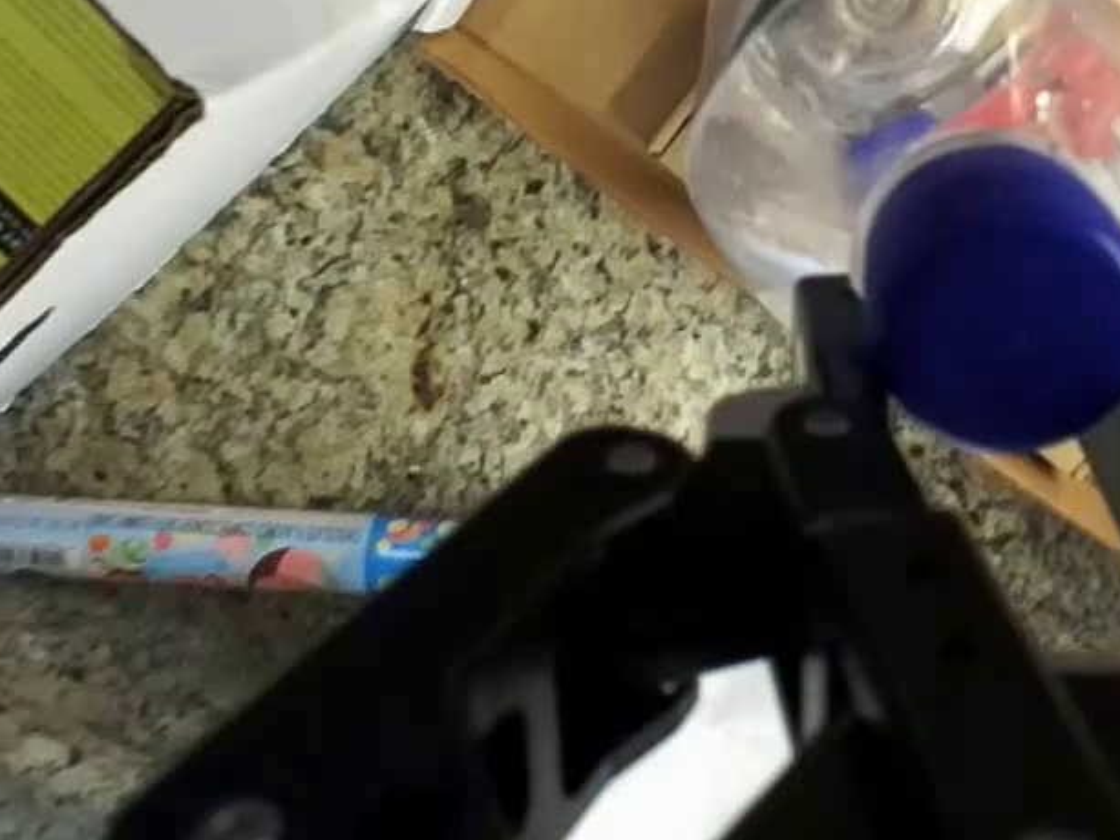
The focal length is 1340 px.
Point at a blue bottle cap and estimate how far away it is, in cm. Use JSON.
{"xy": [1011, 304], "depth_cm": 14.2}
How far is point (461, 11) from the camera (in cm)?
53.0
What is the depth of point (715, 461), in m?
0.129
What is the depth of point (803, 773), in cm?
8.8
